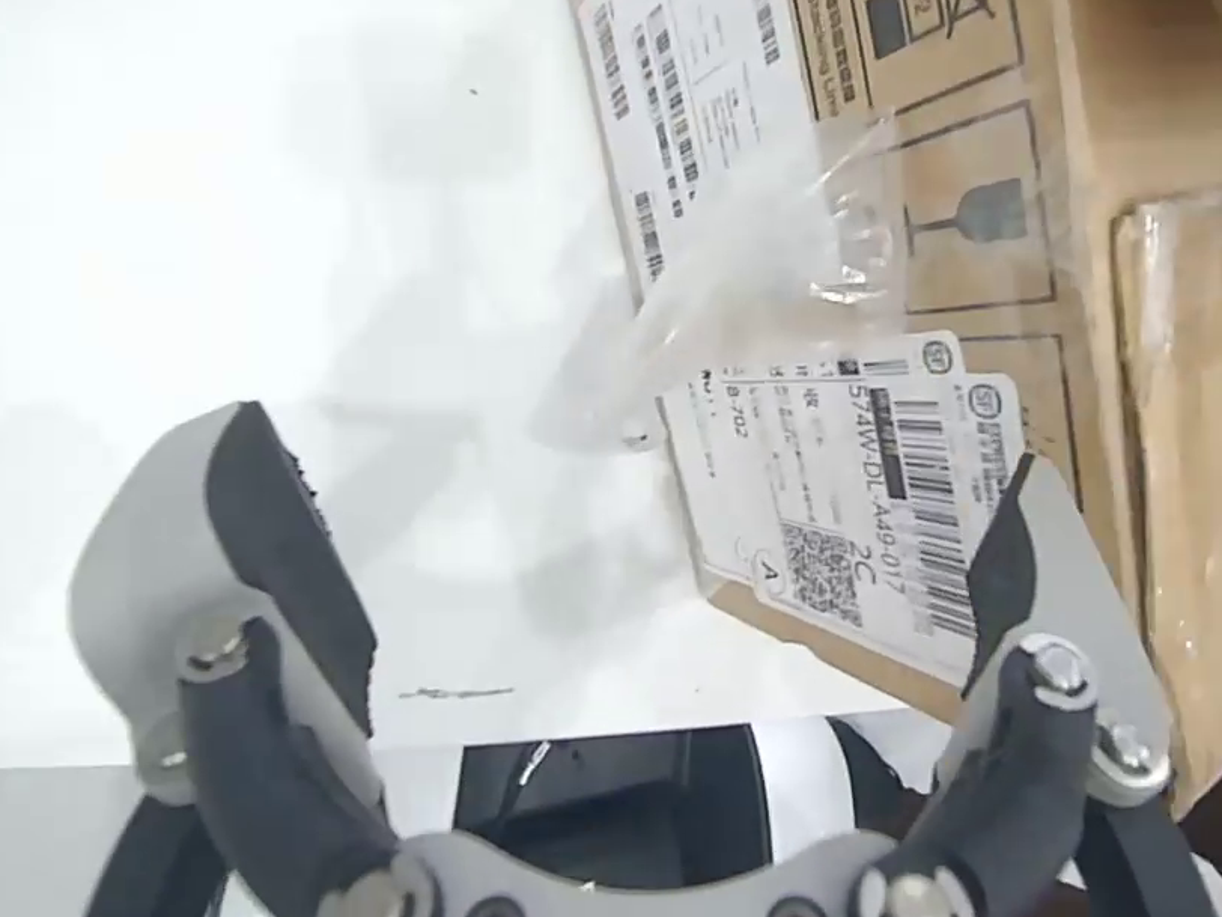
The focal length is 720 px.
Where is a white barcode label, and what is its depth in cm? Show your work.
Position in the image: (602, 18)
Edge pixels: (600, 5), (621, 119)
Size in the image = sqrt((621 - 600)**2 + (119 - 5)**2) = 116 px
Real size ~ 3.4 cm
Distance = focal length * real size / size in the image = 720 * 3.4 / 116 = 21.1 cm
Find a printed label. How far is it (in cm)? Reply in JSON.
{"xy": [843, 487], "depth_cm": 18.2}
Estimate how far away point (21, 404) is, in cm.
17.4
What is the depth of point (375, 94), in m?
0.209
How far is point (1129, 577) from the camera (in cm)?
12.2
